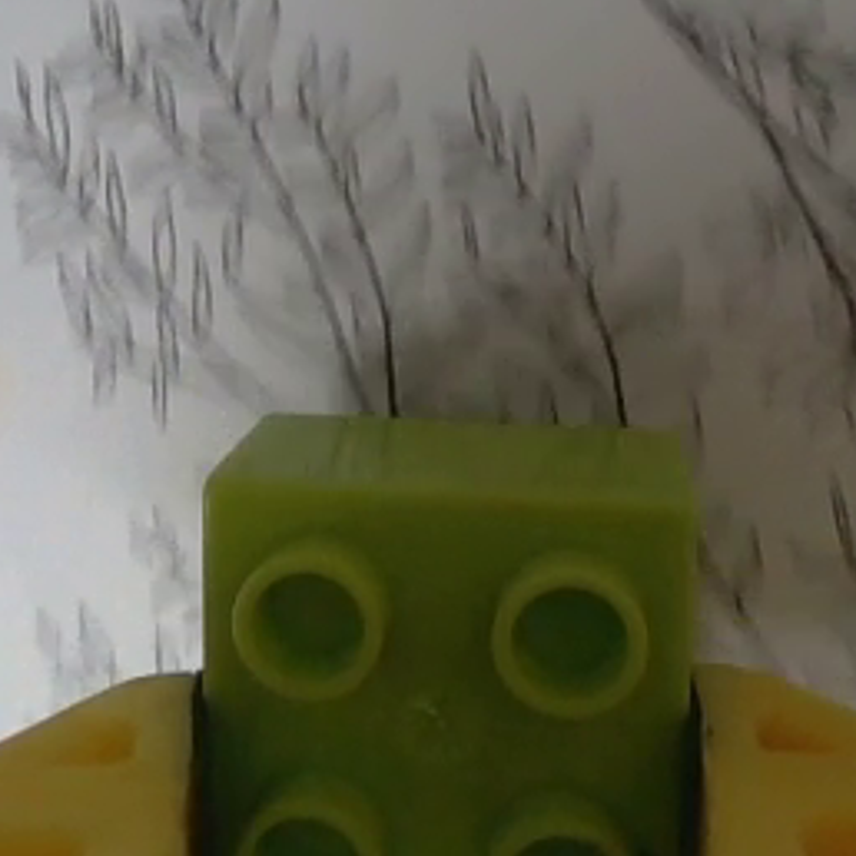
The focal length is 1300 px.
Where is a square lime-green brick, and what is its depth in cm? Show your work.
Position in the image: (449, 681)
Edge pixels: (208, 677), (689, 698)
Size in pixels = √((689 − 208)² + (698 − 677)²) = 481 px
Physical size ≈ 3.1 cm
Distance = focal length × physical size ÷ size in pixels = 1300 × 3.1 ÷ 481 = 8.4 cm
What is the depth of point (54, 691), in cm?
11.5
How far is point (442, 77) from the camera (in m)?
0.10
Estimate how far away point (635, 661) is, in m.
0.08
